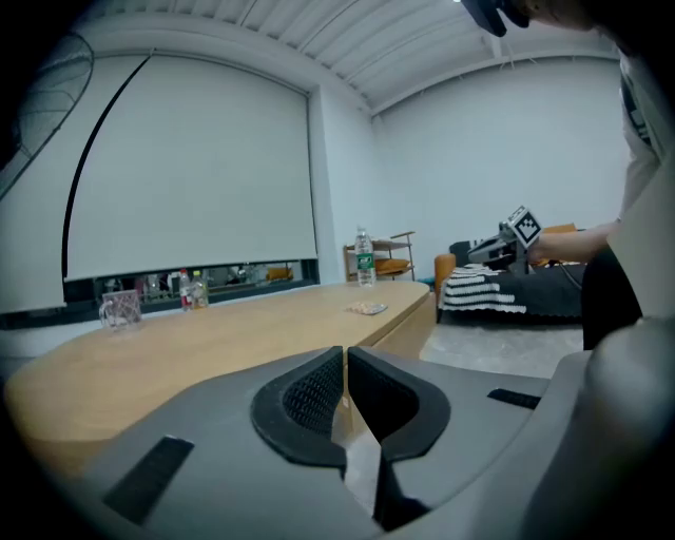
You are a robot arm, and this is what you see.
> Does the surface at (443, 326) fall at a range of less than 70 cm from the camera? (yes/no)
no
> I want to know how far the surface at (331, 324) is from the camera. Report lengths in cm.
about 24.5 cm
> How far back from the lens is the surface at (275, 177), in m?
about 1.085 m
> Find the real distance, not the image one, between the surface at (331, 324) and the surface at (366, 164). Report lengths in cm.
about 187.3 cm
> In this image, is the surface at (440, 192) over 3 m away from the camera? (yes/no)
no
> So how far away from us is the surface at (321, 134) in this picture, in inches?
about 47.4 in
